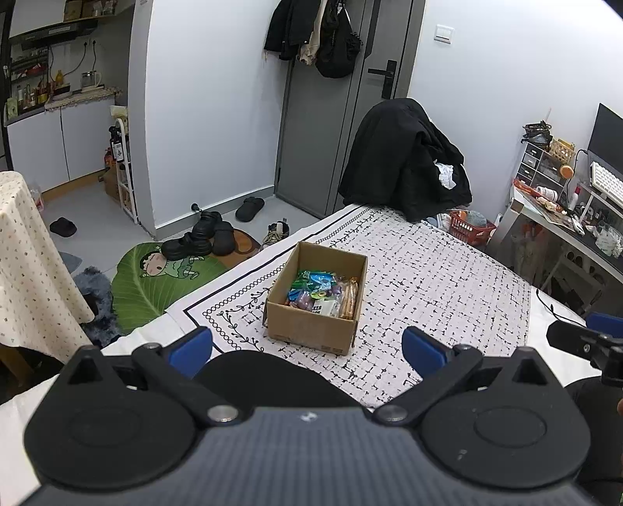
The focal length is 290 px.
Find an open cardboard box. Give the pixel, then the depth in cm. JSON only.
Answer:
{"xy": [308, 326], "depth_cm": 47.6}

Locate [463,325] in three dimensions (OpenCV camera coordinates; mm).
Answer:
(355, 150, 578)

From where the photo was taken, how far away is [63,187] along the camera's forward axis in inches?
65.83

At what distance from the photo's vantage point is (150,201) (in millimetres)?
1311

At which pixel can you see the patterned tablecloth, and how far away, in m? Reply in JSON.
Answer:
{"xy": [428, 288], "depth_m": 0.679}

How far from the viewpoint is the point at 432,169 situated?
917 millimetres

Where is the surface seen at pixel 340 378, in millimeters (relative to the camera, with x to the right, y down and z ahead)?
(56, 204, 463)

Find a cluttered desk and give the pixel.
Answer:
(565, 210)

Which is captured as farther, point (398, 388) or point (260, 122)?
point (260, 122)

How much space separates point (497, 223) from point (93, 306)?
1.827m

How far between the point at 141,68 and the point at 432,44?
1.344 metres

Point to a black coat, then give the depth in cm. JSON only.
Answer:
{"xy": [405, 175], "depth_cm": 88.5}

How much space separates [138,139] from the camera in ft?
3.784

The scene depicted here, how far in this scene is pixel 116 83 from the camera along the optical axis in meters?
1.818

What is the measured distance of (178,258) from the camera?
1.322m

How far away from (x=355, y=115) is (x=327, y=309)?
1.275m

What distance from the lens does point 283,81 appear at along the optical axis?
1559mm

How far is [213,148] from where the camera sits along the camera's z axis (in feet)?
4.754

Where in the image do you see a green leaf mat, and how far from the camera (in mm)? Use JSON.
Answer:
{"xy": [156, 280], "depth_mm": 1191}

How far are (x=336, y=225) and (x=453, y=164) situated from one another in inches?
22.94

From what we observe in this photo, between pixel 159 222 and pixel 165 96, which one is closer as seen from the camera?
pixel 165 96

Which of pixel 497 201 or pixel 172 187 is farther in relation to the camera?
pixel 172 187
